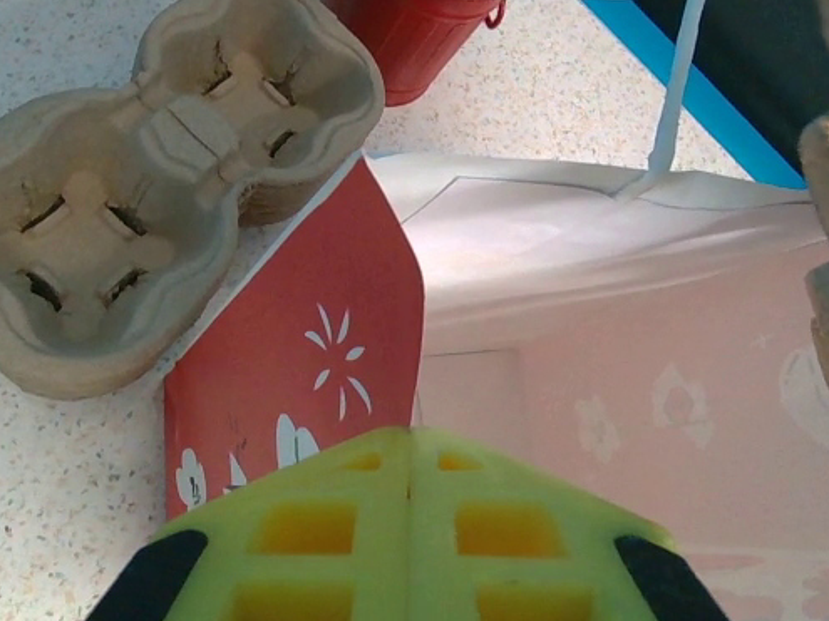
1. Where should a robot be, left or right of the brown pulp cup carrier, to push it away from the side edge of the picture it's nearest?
left
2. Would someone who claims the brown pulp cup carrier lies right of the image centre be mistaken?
yes
